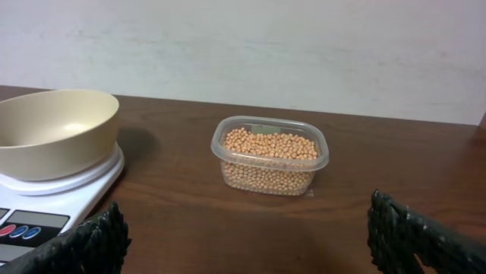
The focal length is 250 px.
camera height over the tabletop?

0.246 metres.

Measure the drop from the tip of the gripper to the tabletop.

0.168 metres.

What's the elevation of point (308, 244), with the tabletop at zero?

0.000 metres.

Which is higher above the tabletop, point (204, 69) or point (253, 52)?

Point (253, 52).

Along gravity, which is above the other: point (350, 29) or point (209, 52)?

Point (350, 29).

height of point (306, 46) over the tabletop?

0.150 metres.

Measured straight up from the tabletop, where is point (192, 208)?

0.000 metres.

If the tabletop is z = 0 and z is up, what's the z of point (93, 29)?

0.158 metres.

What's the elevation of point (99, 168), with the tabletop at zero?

0.036 metres.

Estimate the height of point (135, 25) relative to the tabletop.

0.171 metres.

